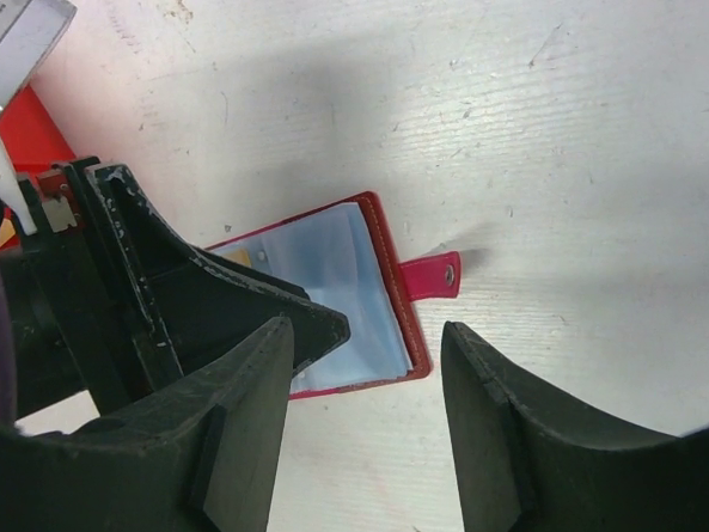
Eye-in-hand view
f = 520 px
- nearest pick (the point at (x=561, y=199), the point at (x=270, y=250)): point at (x=561, y=199)
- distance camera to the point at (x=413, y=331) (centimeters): 27.7
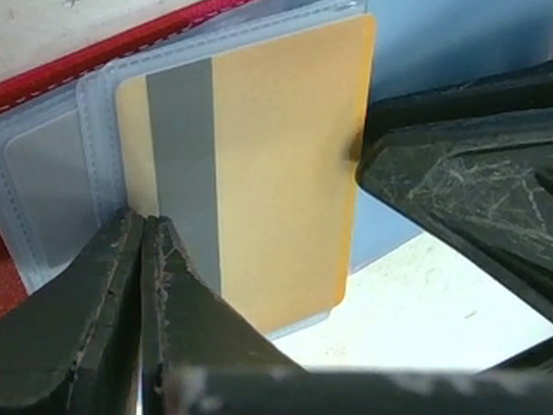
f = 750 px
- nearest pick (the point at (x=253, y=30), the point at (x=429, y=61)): point at (x=253, y=30)
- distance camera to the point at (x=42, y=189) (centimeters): 13.5
